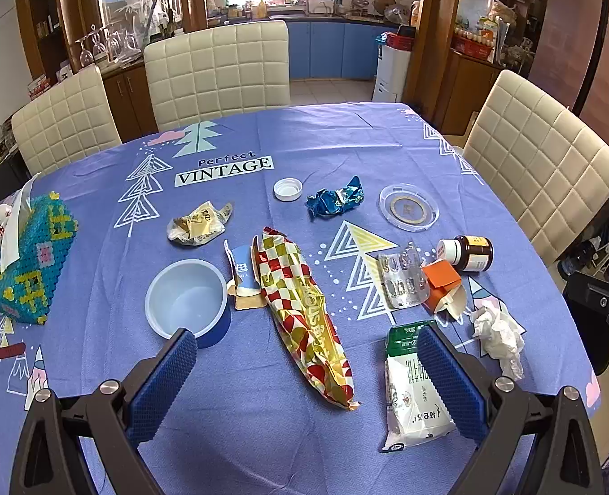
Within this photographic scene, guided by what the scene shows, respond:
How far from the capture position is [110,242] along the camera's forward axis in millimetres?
343

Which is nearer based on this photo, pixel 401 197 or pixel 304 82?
pixel 401 197

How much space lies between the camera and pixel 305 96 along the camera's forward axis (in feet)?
7.959

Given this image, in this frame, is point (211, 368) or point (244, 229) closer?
point (211, 368)

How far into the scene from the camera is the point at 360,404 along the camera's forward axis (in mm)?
227

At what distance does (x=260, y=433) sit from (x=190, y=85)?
776mm

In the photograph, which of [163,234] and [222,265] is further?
[163,234]

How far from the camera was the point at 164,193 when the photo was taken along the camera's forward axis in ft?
1.326

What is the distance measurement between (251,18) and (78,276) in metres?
3.212

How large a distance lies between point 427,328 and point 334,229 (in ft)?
0.858

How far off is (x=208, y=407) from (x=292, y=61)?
3153 millimetres

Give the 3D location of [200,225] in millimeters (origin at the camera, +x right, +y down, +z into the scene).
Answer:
(-135, -29, 342)

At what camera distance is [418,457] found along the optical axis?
18.9cm

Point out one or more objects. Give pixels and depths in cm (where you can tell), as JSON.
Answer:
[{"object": "red-and-gold checked wrapper", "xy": [307, 317], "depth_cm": 26.4}, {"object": "yellow wrapper", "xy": [199, 227], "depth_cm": 33.9}, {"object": "blue bowl", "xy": [188, 302], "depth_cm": 28.7}, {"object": "blue tablecloth", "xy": [262, 430], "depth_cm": 21.2}, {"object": "white-and-green carton", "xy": [410, 394], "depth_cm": 20.8}, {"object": "beaded tissue box", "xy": [28, 258]}]

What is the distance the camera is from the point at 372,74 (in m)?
2.753

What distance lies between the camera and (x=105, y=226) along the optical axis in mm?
362

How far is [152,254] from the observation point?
1.089 feet

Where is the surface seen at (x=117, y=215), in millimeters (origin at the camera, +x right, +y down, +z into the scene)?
(-309, -54, 378)
